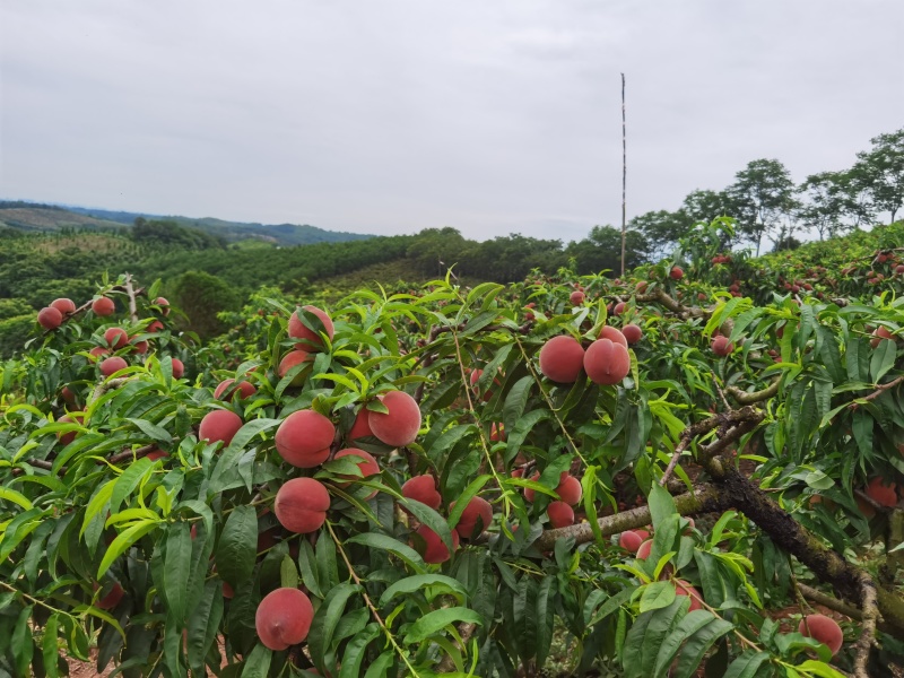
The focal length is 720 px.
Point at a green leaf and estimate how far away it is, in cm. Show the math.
Position in the image: (177, 567)
Opposite edges: (175, 618), (179, 522)
Size in pixels = √((179 - 175)² + (618 - 522)²) = 96 px
Real size ≈ 11.1 cm
Depth = focal length × real size / size in pixels = 720 × 11.1 / 96 = 83.2 cm
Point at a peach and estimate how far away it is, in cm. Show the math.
Position in the image: (284, 618)
Opposite edges: (264, 646), (302, 591)
Size in pixels = √((302 - 264)² + (646 - 591)²) = 67 px
Real size ≈ 8.0 cm
Depth = focal length × real size / size in pixels = 720 × 8.0 / 67 = 86.0 cm
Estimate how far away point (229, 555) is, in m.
0.846
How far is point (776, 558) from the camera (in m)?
1.269
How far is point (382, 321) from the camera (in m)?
1.161
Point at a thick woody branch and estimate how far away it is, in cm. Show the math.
Position in the image: (636, 516)
Opposite edges: (535, 544), (720, 496)
Size in pixels = √((720 - 535)² + (544 - 496)²) = 191 px
Real size ≈ 31.6 cm
Depth = focal length × real size / size in pixels = 720 × 31.6 / 191 = 119.1 cm
